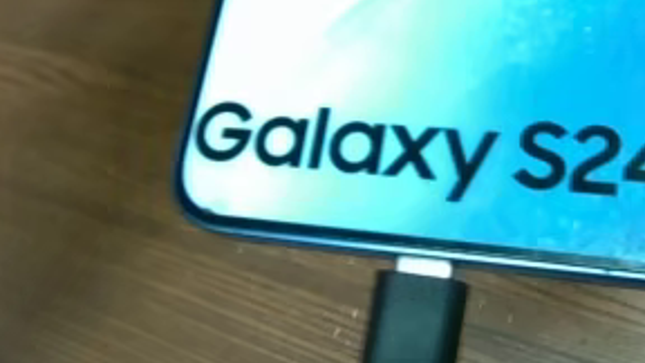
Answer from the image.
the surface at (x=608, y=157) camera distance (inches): 3
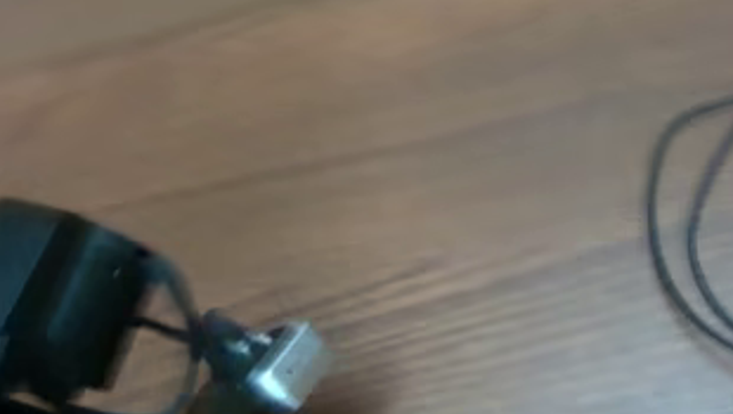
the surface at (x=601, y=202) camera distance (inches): 18
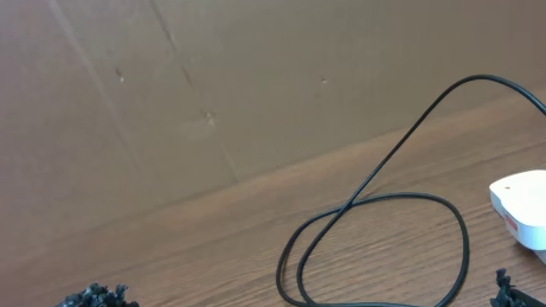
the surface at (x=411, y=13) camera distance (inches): 21
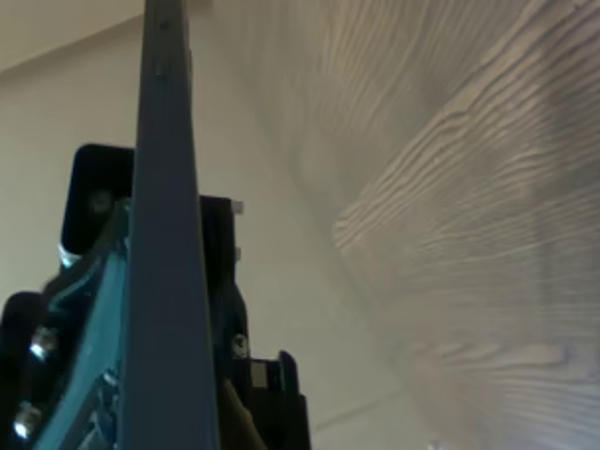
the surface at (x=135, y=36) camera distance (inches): 37
